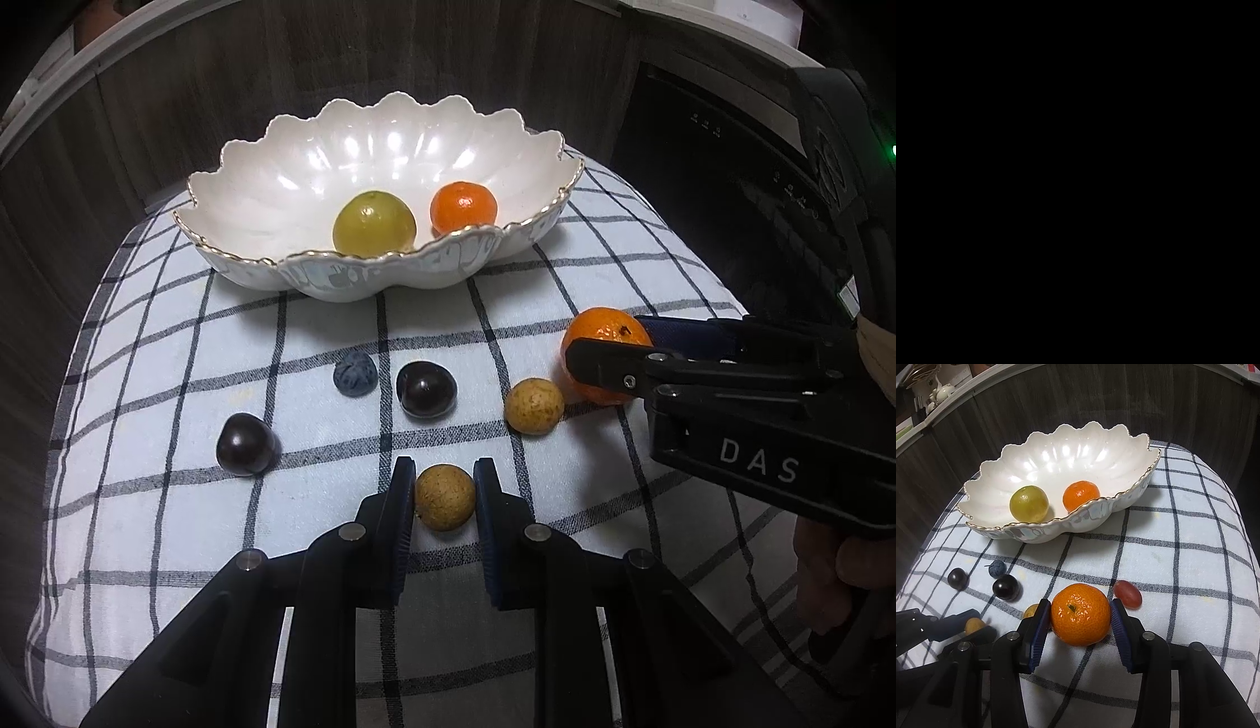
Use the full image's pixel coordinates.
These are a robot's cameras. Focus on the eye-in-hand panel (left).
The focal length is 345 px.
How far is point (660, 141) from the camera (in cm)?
44.0
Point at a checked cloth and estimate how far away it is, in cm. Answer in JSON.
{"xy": [169, 347], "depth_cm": 17.2}
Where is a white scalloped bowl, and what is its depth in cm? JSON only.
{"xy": [291, 163], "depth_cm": 25.0}
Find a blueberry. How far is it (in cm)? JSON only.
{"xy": [354, 374], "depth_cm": 15.9}
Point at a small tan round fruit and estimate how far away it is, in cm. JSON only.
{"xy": [445, 499], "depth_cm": 10.2}
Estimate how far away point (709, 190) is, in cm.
39.1
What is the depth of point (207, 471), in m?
0.14
